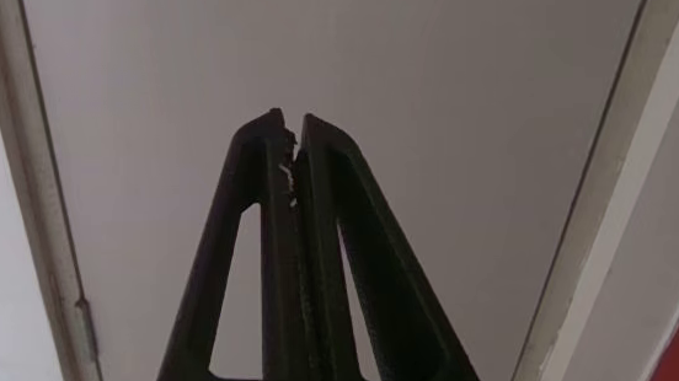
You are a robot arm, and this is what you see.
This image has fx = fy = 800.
Depth order question: does the point at column 383, row 44 come after the point at column 64, row 272 going away from the camera? (yes/no)
=> no
Camera distance of the point at column 170, row 200, in centimeters?
=> ~78.8 centimetres
What is the true 3D distance from the point at column 383, row 44 to the point at column 563, row 336, in centimeters?
=> ~42.1 centimetres
